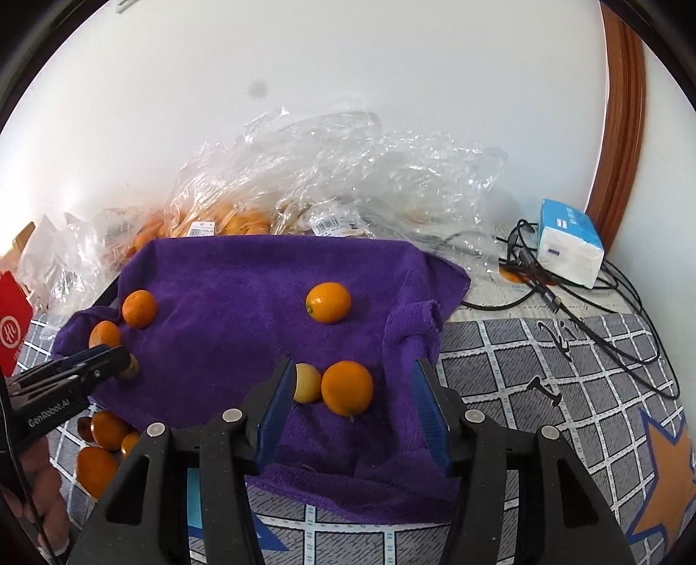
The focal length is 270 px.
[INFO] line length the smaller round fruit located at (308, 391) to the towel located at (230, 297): 0.14 m
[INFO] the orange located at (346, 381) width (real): 0.03 m
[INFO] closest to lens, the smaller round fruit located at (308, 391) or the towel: The smaller round fruit
